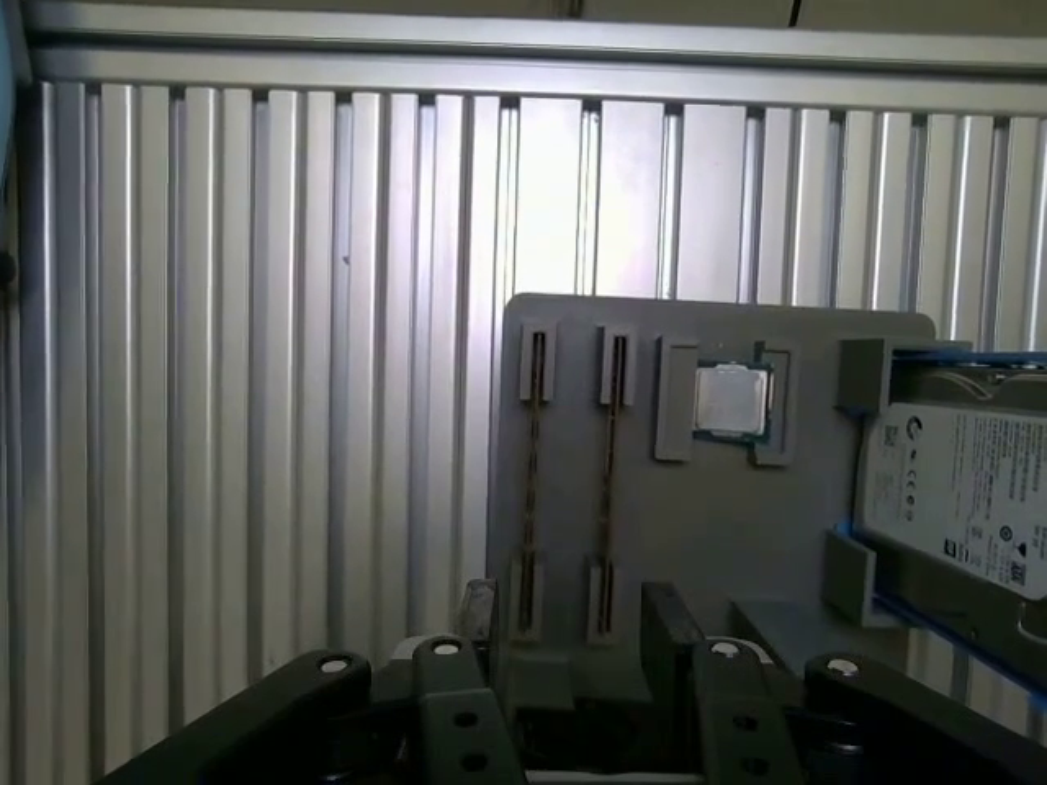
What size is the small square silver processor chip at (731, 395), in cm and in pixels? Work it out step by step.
True span: about 3.4 cm
Edges: (729, 437), (734, 364)
Span in pixels = sqrt((734 - 729)^2 + (437 - 364)^2) = 73 px
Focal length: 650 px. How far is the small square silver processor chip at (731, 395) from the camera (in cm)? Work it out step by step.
Distance = focal length * true span / span in pixels = 650 * 3.4 / 73 = 30.3 cm
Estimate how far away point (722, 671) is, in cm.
10.1
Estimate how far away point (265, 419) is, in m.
0.31
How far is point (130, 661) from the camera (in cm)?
32.1
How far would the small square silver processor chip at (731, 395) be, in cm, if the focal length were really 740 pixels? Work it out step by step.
Distance = focal length * true span / span in pixels = 740 * 3.4 / 73 = 34.5 cm
